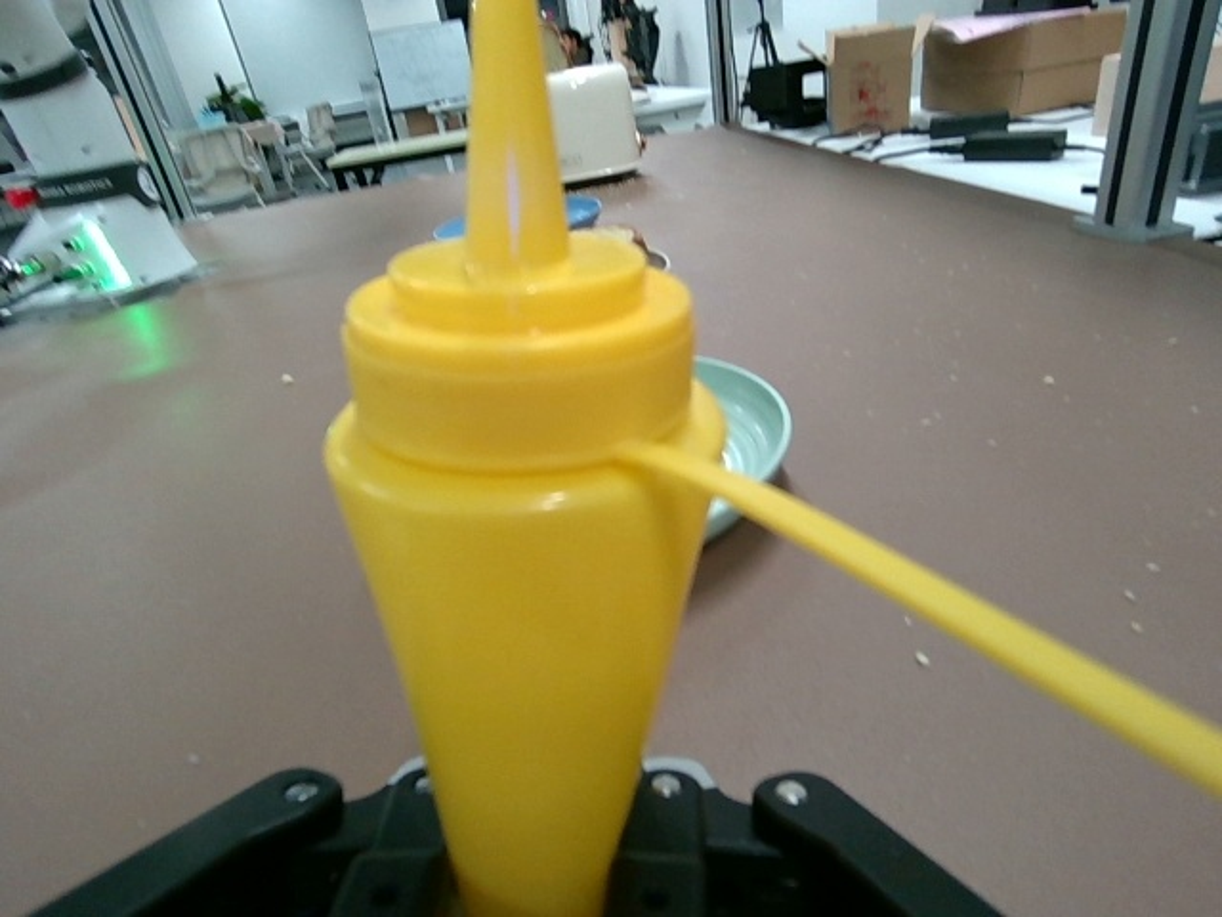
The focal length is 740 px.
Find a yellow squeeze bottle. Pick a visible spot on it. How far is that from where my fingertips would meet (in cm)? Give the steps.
Where the fingertips would meet: pixel (567, 730), depth ≈ 16.4 cm
Yellow squeeze bottle: pixel (520, 348), depth ≈ 5.9 cm
Forward = object depth − fingertip depth = 5.9 − 16.4 = -10.5 cm
Right of the fingertips ≈ 0.3 cm
Down from the fingertips ≈ -6.9 cm
Total distance = √(forward² + right² + down²) = √((-10.5)² + 0.3² + (-6.9)²) = 12.6 cm
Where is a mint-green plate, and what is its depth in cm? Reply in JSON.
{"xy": [753, 405], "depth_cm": 37.0}
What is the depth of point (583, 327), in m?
0.062
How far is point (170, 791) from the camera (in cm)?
23.3
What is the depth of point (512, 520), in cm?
6.1
